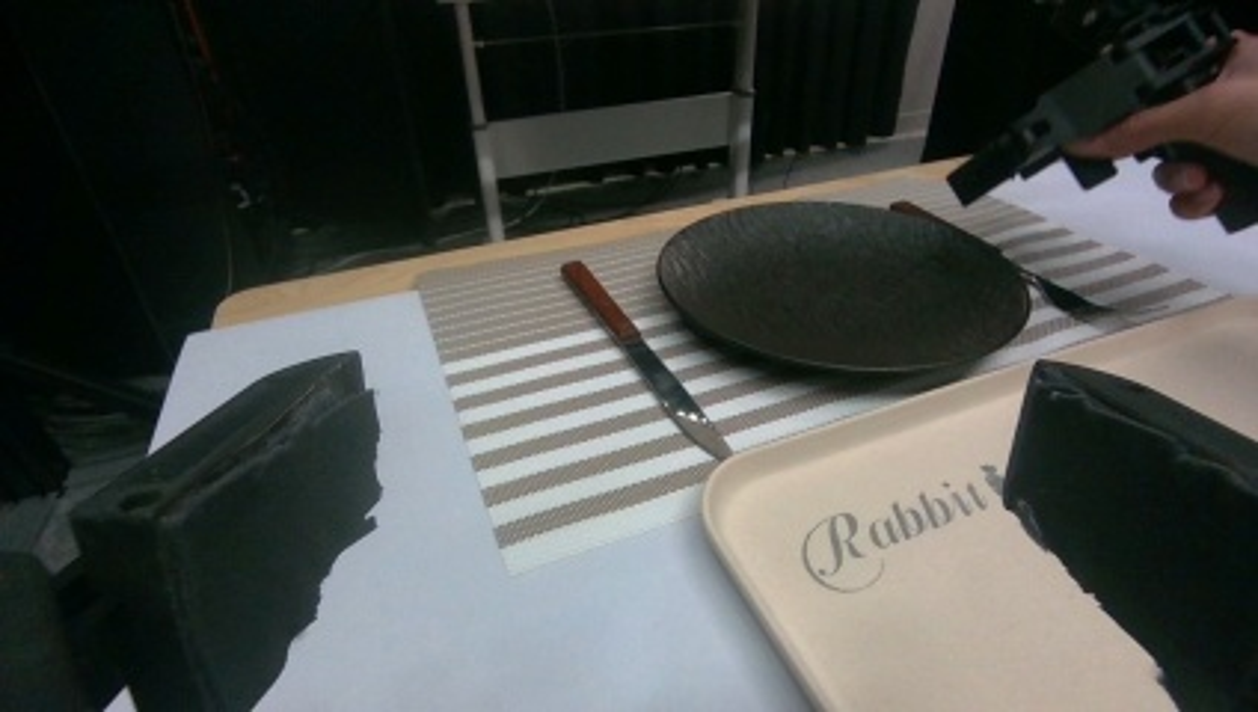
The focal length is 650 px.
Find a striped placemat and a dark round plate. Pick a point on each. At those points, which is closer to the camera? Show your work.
Striped placemat: at (591, 473), depth ≈ 27.9 cm
Dark round plate: at (826, 286), depth ≈ 39.4 cm
Comparison: 27.9 < 39.4
Answer: striped placemat
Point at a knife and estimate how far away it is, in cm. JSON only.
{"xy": [677, 404], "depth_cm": 31.3}
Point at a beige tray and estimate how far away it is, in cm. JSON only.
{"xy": [944, 621], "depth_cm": 21.3}
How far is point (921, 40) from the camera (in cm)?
262.9
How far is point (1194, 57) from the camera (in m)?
0.295
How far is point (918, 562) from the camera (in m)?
0.233
